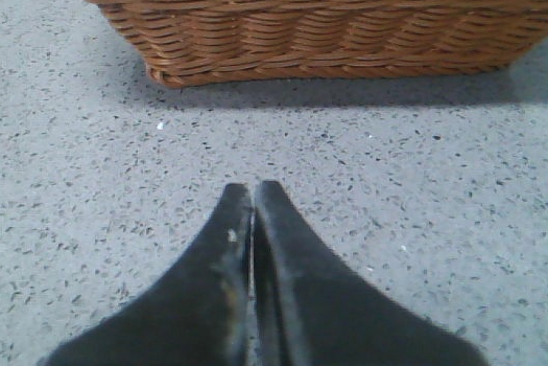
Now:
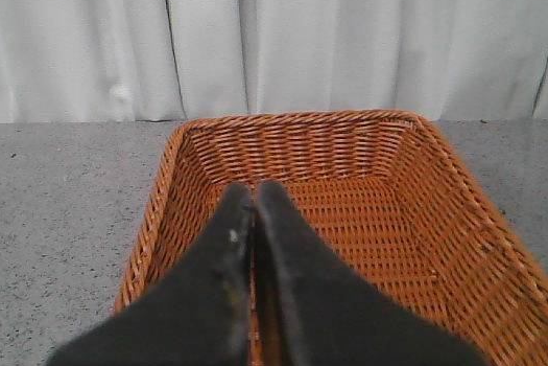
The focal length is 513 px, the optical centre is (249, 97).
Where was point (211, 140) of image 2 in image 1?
out of view
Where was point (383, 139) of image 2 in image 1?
out of view
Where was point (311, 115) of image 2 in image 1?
out of view
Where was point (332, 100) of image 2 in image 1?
out of view
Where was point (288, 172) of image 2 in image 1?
out of view
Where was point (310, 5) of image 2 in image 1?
out of view
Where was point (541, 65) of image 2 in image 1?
out of view
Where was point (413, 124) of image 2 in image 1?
out of view
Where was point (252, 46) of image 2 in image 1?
out of view
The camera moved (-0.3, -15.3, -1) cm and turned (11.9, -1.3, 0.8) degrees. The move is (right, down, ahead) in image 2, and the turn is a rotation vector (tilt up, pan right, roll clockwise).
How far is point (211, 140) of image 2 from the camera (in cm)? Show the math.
Same point in image 1: out of view, so can't triangulate
Depth ≈ 49.2 cm
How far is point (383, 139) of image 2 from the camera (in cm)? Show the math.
Same point in image 1: out of view, so can't triangulate
Depth ≈ 48.9 cm
